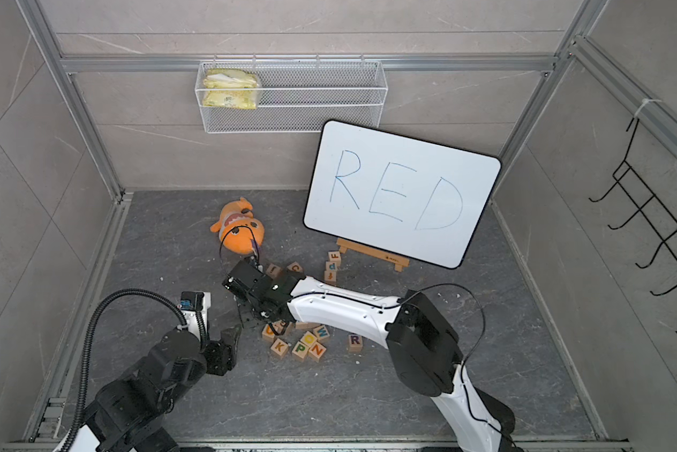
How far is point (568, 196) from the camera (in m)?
0.956
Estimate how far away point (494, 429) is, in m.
0.640
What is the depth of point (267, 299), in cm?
65.2
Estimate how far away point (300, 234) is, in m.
1.119
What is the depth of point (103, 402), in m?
0.523
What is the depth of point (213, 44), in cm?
91.7
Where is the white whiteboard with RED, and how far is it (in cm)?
(370, 187), 97.3 cm
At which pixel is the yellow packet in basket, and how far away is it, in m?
(235, 89), 0.894 m
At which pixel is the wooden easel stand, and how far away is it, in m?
(399, 262), 1.010 m
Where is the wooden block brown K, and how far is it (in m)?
(279, 346), 0.881 m
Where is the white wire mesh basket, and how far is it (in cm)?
(254, 94), 89.4 cm
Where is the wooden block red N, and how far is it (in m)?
(317, 350), 0.875 m
